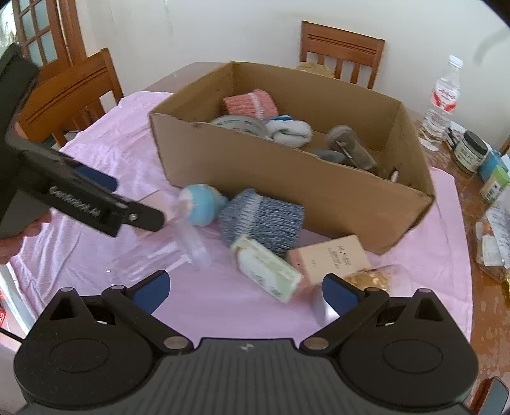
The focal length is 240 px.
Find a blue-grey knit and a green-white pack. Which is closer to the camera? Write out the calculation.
Blue-grey knit: pixel (264, 220), depth ≈ 21.9 cm
Green-white pack: pixel (267, 271), depth ≈ 18.8 cm
Comparison: 18.8 < 21.9
Closer: green-white pack
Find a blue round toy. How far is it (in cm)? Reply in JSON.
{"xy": [204, 204], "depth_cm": 23.8}
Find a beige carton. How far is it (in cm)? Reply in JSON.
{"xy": [331, 259], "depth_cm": 21.6}
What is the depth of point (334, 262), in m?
0.214
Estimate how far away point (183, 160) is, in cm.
25.2
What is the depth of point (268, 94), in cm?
35.7
